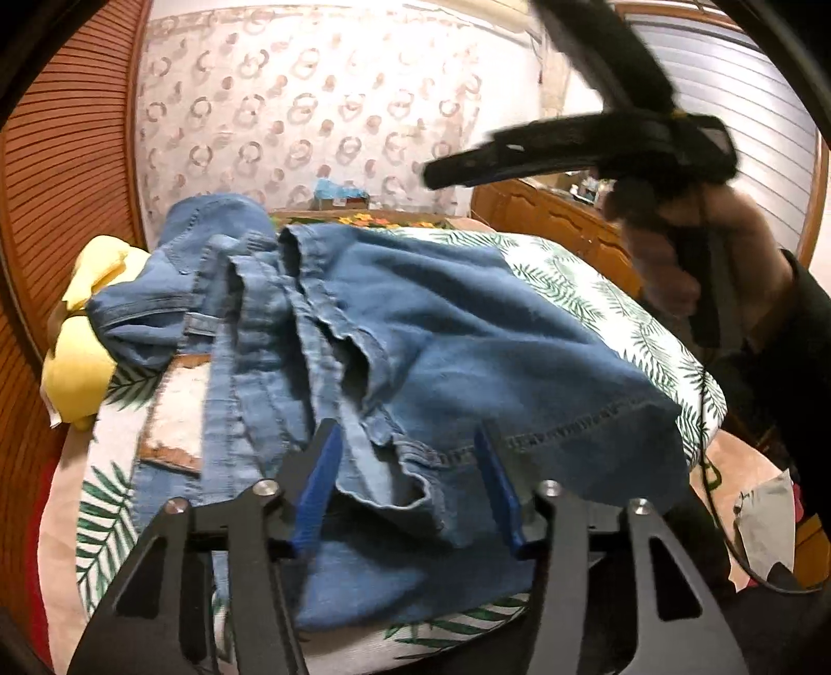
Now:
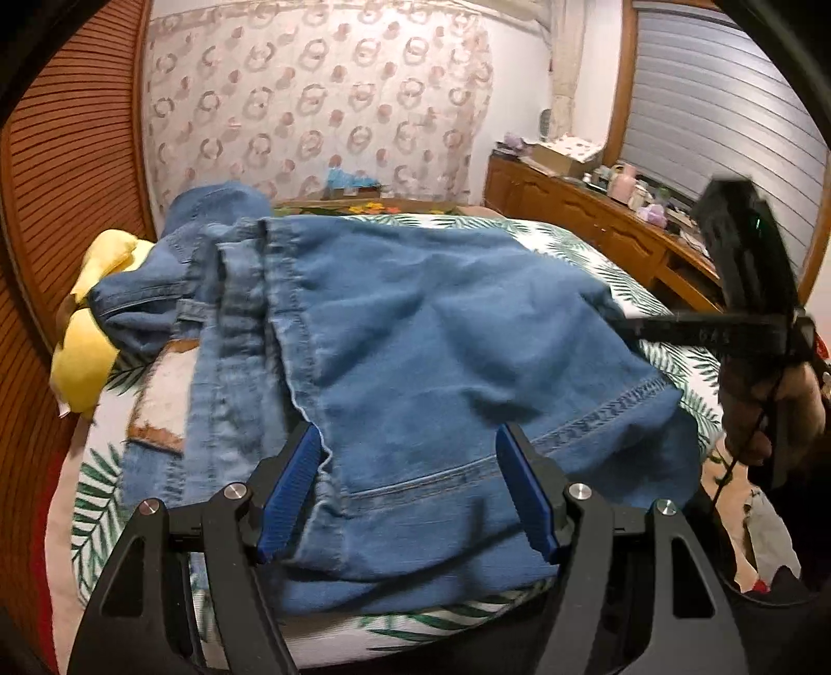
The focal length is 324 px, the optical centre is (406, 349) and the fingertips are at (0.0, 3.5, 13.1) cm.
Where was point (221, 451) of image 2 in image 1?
[240, 470]
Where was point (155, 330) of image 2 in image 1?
[158, 344]
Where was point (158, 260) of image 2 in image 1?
[157, 270]
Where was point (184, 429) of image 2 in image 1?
[199, 448]
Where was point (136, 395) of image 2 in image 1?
[141, 412]
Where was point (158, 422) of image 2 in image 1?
[171, 442]
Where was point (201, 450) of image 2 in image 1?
[219, 469]
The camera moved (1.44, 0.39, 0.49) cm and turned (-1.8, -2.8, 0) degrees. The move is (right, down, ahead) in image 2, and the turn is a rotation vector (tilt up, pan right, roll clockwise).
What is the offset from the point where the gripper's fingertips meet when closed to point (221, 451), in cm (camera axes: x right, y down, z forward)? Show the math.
Same point in image 1: (240, 470)
Lens distortion: too large to triangulate
Depth by eye: about 11.4 cm
Right of the camera: about -7.7 cm
Down from the camera: about 4.3 cm
From the fingertips = (right, down, depth) - fingertips = (-7.7, 4.3, 11.4) - (0.0, 3.5, 13.1) = (-7.7, 0.8, -1.7) cm
Between the fingers? no
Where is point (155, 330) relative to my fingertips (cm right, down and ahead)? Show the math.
Same point in image 1: (158, 344)
Lens distortion: too large to triangulate
Depth by eye: about 16.3 cm
Right of the camera: about -16.4 cm
Down from the camera: about -1.2 cm
From the fingertips = (right, down, depth) - fingertips = (-16.4, -1.2, 16.3) - (0.0, 3.5, 13.1) = (-16.4, -4.7, 3.2) cm
Between the fingers? no
